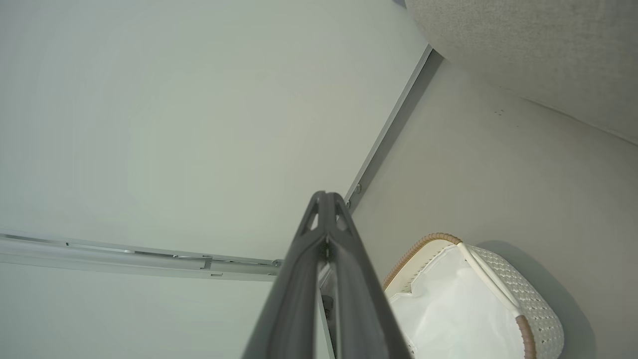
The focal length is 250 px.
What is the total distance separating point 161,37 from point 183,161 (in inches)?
12.12

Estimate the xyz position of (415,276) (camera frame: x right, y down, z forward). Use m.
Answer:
(0.191, 0.194, 0.482)

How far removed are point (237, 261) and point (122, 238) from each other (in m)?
0.385

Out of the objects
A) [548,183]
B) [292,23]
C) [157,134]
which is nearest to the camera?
[548,183]

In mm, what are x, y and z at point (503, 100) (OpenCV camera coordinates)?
(382, -161, 496)

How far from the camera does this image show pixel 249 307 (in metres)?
0.765

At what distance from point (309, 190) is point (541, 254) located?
0.594 meters

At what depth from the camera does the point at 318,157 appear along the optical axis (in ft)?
2.489

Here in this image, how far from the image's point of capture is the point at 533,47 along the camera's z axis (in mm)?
191

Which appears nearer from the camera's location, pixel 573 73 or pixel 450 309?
pixel 573 73

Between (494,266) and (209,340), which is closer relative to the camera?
(494,266)

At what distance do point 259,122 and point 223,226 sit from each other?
1.304 feet

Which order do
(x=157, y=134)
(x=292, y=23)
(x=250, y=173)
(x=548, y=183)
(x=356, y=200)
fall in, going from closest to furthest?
(x=548, y=183), (x=292, y=23), (x=157, y=134), (x=250, y=173), (x=356, y=200)

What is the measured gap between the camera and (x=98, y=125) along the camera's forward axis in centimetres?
57.8

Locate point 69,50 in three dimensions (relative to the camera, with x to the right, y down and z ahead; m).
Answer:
(-0.530, -0.273, 0.486)

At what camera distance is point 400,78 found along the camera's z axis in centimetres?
66.6

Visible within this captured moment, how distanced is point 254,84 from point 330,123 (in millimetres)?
229

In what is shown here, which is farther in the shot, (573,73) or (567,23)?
(573,73)

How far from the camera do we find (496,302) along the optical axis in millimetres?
376

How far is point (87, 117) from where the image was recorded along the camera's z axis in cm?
56.5

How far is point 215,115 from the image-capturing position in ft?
2.065

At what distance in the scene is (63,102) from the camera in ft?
1.751

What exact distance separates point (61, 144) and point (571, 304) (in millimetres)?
1078
